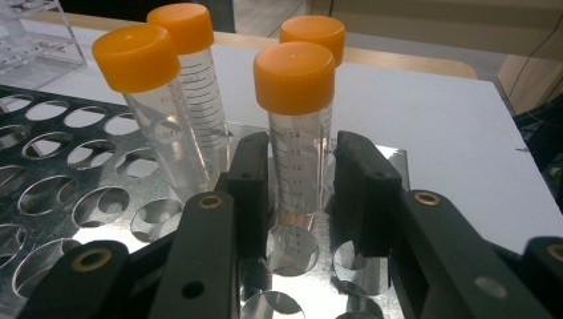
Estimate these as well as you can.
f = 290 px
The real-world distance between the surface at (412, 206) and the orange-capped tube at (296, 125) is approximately 3.5 centimeters.
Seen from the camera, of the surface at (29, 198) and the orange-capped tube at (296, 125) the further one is the surface at (29, 198).
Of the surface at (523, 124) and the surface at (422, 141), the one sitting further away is the surface at (523, 124).
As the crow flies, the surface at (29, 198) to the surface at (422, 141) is 26.3 centimeters.
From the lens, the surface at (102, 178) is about 11.4 centimeters away.
